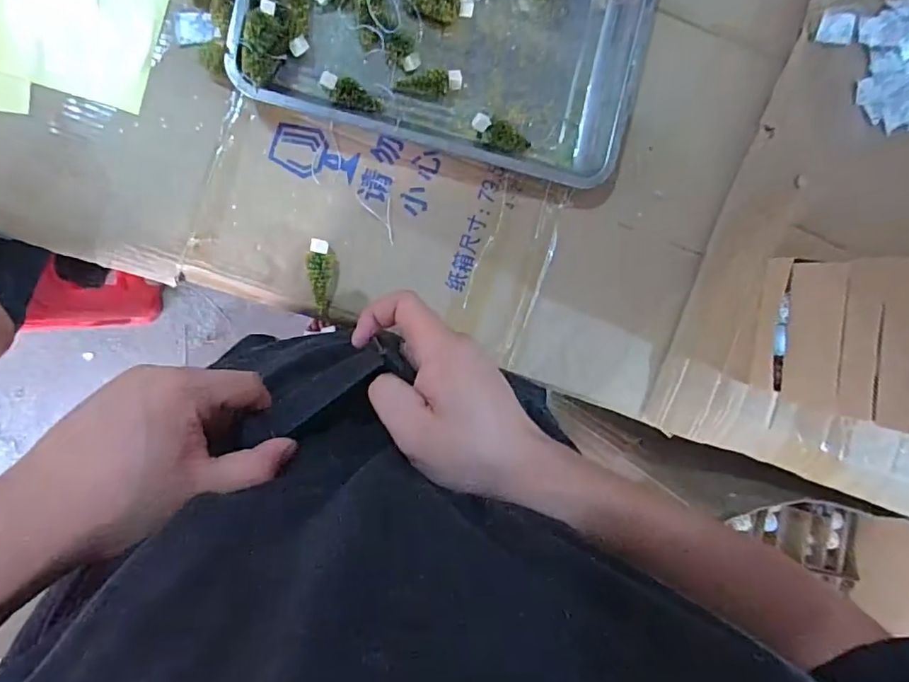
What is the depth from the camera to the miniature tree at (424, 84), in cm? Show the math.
Edge pixels: (394, 82), (463, 82)
True size parallel to the image plane: about 7.8 cm
Size in the image = 463 - 394 = 69 px
Focal length: about 550 px
Distance = focal length * true size / size in the image = 550 * 7.8 / 69 = 62.2 cm
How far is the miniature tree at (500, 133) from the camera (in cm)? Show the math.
Edge pixels: (470, 125), (531, 146)
True size parallel to the image plane: about 7.4 cm
Size in the image = sqrt((531 - 470)^2 + (146 - 125)^2) = 65 px
Distance = focal length * true size / size in the image = 550 * 7.4 / 65 = 62.6 cm
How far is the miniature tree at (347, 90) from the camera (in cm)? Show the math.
Edge pixels: (319, 84), (383, 105)
True size parallel to the image plane: about 7.5 cm
Size in the image = sqrt((383 - 319)^2 + (105 - 84)^2) = 67 px
Distance = focal length * true size / size in the image = 550 * 7.5 / 67 = 61.6 cm
